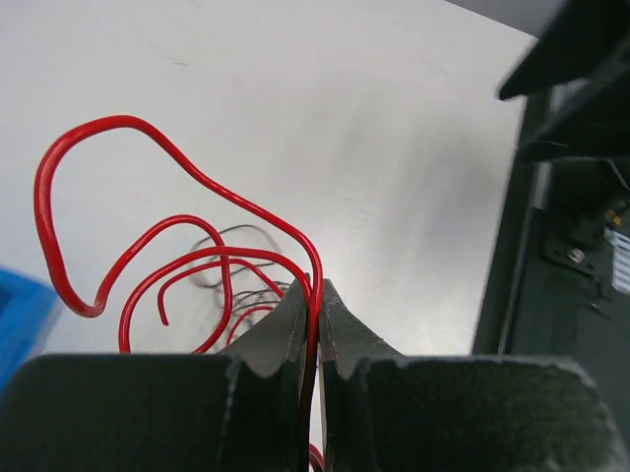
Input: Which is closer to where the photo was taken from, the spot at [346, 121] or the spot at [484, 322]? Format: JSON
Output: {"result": "spot at [484, 322]"}
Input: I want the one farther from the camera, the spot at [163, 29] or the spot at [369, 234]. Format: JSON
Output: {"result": "spot at [163, 29]"}
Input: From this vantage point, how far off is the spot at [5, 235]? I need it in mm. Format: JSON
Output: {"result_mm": 356}
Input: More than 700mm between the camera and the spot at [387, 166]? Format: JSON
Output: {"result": false}
